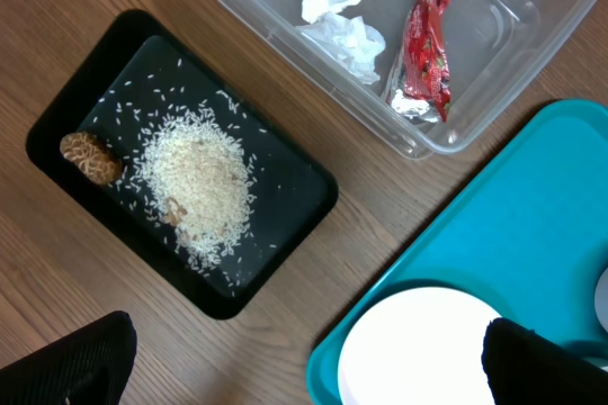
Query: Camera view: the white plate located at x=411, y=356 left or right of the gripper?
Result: Right
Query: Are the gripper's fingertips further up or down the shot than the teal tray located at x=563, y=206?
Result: Down
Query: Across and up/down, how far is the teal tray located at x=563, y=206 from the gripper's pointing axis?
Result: 26 cm right, then 9 cm down
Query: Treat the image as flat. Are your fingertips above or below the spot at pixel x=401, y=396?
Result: Above
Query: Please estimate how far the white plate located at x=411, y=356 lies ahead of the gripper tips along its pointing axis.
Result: 21 cm
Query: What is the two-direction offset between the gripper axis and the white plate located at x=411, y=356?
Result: 11 cm right, then 24 cm down
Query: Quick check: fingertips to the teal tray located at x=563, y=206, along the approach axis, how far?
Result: 26 cm
